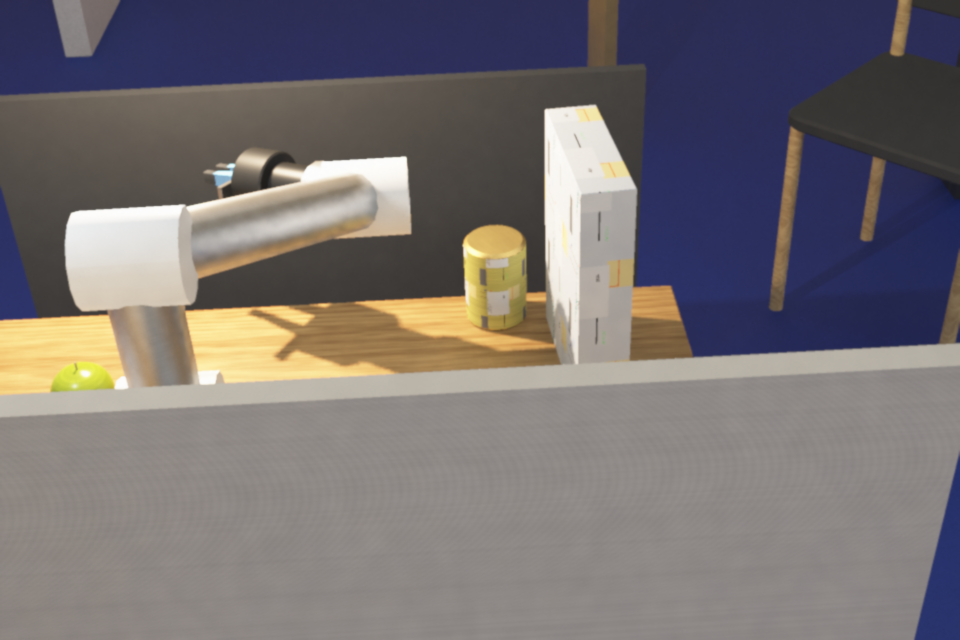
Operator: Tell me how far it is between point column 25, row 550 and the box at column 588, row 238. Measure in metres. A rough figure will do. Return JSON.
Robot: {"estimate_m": 0.7}
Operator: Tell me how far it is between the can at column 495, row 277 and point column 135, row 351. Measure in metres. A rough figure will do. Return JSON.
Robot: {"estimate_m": 0.5}
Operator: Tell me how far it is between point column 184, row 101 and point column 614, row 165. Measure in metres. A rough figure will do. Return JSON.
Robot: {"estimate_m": 0.8}
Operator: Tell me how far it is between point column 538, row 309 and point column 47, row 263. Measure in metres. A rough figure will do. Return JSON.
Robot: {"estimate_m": 0.8}
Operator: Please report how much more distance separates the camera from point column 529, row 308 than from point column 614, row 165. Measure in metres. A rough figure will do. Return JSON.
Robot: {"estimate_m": 0.3}
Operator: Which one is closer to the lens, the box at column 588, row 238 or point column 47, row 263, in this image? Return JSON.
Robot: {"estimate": "box at column 588, row 238"}
